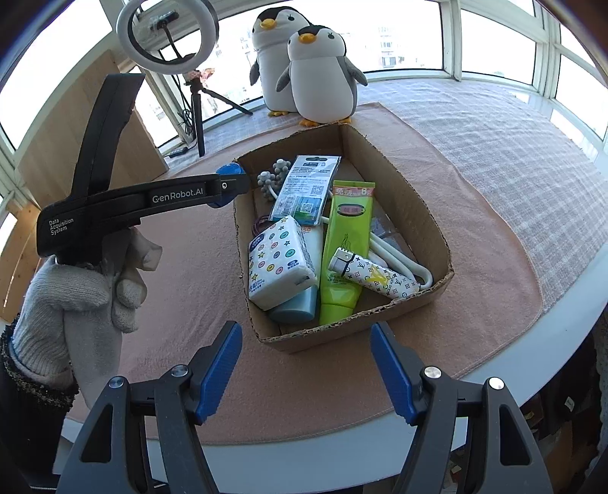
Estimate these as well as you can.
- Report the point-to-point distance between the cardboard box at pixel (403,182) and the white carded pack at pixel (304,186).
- ~0.110 metres
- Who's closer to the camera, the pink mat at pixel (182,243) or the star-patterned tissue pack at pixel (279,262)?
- The star-patterned tissue pack
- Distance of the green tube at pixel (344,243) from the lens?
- ~0.218 metres
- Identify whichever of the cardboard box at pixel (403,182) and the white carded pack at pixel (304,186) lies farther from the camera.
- The white carded pack
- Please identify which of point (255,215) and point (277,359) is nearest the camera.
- Point (277,359)
